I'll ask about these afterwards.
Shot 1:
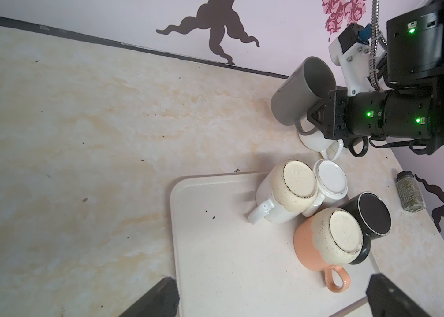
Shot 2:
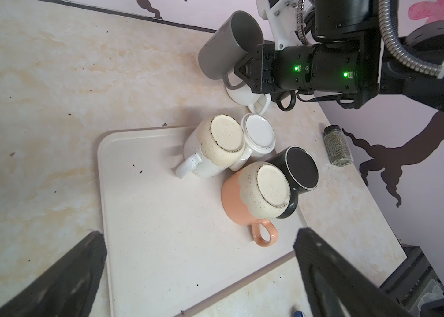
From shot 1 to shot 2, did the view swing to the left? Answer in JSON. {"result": "no"}
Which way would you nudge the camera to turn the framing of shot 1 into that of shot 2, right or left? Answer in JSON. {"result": "right"}
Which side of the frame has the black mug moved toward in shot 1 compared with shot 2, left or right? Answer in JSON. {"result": "right"}
